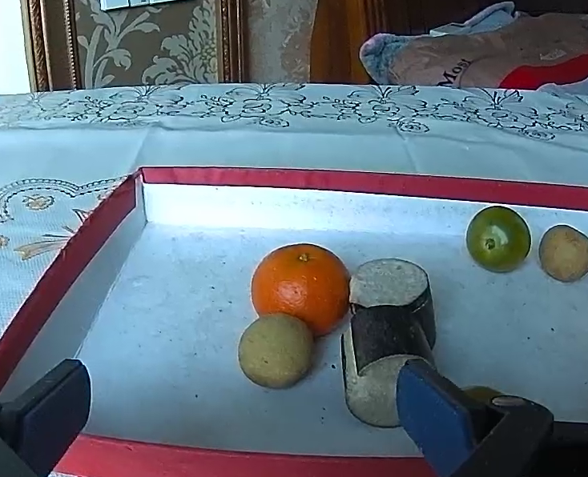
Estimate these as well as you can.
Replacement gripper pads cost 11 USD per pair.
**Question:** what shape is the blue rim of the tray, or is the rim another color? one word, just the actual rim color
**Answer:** Red

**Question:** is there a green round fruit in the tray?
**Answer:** Yes, there's a green round fruit toward the right side of the tray.

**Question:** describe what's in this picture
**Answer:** A gripper is over a shallow tray holding an orange citrus fruit, small round tan and green items, and dark-skinned cut pieces, with a patterned tablecloth behind it.

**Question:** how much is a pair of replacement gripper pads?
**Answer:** A pair of replacement gripper pads costs 11 USD.

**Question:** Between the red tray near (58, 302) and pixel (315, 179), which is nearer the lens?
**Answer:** the red tray near (58, 302)

